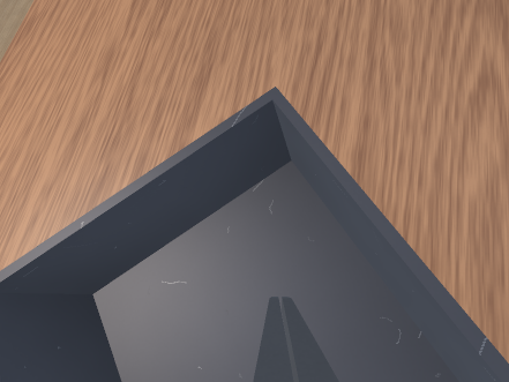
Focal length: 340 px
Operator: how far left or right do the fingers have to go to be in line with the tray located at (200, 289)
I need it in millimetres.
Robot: 26 mm to the left
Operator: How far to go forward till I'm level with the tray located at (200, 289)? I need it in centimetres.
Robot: 3.2 cm
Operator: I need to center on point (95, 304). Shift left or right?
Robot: left
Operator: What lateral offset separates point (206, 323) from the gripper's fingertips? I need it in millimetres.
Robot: 23 mm to the left
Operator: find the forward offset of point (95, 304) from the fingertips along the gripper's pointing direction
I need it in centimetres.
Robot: 3.7 cm
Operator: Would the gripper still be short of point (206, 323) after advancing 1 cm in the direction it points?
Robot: yes
